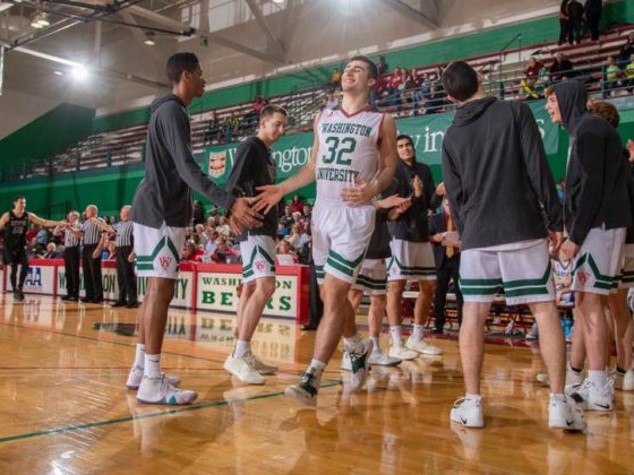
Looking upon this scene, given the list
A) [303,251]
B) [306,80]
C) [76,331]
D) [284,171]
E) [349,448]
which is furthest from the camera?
[306,80]

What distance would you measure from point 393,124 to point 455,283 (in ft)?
16.5

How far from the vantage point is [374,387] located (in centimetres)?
409

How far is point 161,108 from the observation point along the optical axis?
3601 millimetres

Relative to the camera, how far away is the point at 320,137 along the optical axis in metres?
3.78

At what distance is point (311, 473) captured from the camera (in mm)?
2268

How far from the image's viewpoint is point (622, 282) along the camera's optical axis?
4.12m

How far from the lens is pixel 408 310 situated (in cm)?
1028

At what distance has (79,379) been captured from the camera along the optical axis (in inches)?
157

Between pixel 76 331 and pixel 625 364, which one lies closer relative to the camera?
pixel 625 364

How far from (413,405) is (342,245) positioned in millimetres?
1005

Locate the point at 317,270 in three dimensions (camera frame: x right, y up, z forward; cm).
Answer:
(0, -21, 390)

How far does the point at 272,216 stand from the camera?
464cm

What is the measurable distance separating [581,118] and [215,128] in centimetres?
1919

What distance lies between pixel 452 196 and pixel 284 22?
21.0 meters

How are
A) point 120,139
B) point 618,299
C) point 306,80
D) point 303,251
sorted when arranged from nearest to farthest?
point 618,299 → point 303,251 → point 306,80 → point 120,139

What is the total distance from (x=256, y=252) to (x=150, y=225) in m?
1.10

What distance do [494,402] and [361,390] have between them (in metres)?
0.81

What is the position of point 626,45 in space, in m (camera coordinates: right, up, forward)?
(6.59, 4.08, 13.17)

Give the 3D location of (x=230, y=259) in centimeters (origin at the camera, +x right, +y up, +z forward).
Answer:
(-176, -45, 1248)

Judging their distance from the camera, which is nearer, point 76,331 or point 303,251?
point 76,331

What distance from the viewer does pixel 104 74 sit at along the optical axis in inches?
1008

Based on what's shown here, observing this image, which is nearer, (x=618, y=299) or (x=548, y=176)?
(x=548, y=176)
